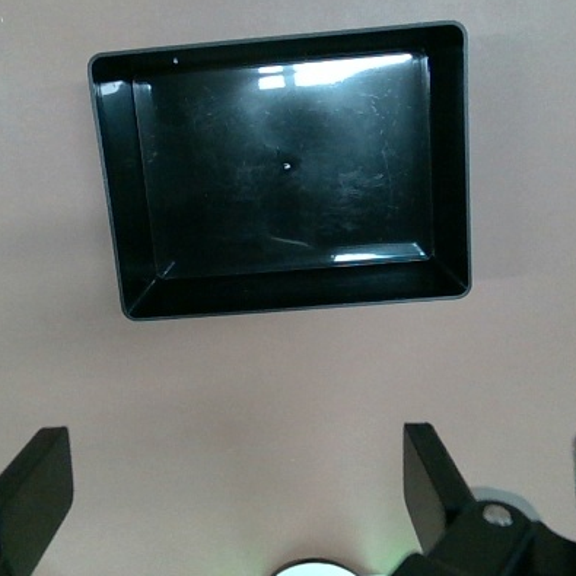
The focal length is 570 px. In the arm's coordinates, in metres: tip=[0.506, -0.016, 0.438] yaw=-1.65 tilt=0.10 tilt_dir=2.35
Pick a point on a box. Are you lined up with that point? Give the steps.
Box: at (302, 293)
Going straight down, the gripper lands at: (287, 204)
Offset right in the picture ≈ 0.017 m
Offset up in the picture ≈ -0.078 m
Picture right, in the arm's axes = (cos(yaw), sin(yaw)) = (cos(-1.65), sin(-1.65)) = (-0.079, -0.997)
Picture up, in the arm's axes = (-sin(yaw), cos(yaw)) = (0.997, -0.079)
Move = offset right × picture right + offset up × picture up = 0.017 × (-0.079, -0.997) + (-0.078) × (0.997, -0.079) = (-0.079, -0.011) m
New position = tip + move = (0.506, -0.016) + (-0.079, -0.011) = (0.427, -0.027) m
Length of the move = √((-0.079)² + (-0.011)²) = 0.080 m
Lined up (within 0.02 m)? 0.080 ≥ 0.02, so no
